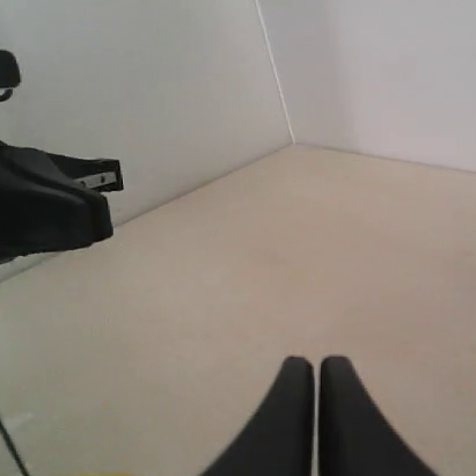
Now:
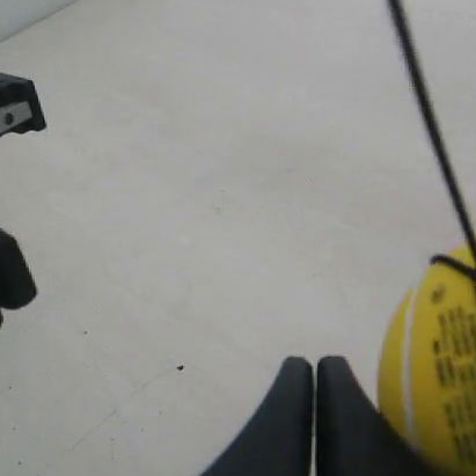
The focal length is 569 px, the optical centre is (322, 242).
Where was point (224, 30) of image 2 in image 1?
[340, 204]
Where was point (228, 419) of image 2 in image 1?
out of view
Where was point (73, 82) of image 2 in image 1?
[212, 242]
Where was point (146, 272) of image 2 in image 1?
hidden
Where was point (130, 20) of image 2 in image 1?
[262, 191]
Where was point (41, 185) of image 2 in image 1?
[177, 331]
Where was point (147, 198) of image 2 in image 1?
[264, 350]
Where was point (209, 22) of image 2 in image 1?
[328, 196]
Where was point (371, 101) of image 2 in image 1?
[469, 277]
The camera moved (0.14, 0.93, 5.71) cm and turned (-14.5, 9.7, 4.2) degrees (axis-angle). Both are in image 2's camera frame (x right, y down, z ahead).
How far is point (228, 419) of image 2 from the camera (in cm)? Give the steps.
In image 1: out of view, so can't triangulate
Depth ≈ 30.7 cm
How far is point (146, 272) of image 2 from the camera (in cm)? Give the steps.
In image 1: hidden, so can't triangulate
Depth ≈ 40.4 cm
